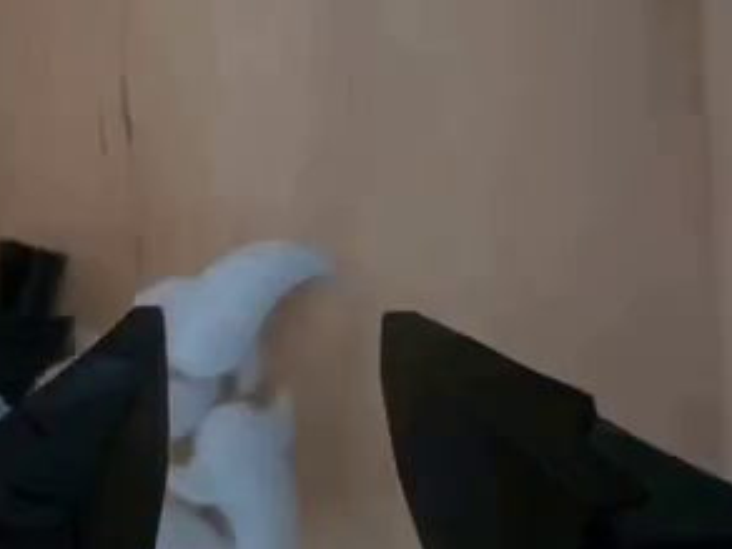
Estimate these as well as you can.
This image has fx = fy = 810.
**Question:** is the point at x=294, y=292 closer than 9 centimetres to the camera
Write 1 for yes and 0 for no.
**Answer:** 0

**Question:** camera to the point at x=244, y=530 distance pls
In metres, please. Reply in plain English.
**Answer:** The point at x=244, y=530 sits 0.135 metres from the camera.

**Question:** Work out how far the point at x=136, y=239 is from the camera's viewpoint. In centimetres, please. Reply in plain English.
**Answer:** The z-distance from the camera to the point at x=136, y=239 is 13.8 centimetres.

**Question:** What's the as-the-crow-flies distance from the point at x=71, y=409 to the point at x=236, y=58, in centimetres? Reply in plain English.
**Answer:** The 3D distance between the point at x=71, y=409 and the point at x=236, y=58 comes to 8.8 centimetres.

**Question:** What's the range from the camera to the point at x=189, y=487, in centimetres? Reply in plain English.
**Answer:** The camera is separated from the point at x=189, y=487 by 13.2 centimetres.

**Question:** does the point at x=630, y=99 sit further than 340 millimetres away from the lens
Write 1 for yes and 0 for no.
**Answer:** 0

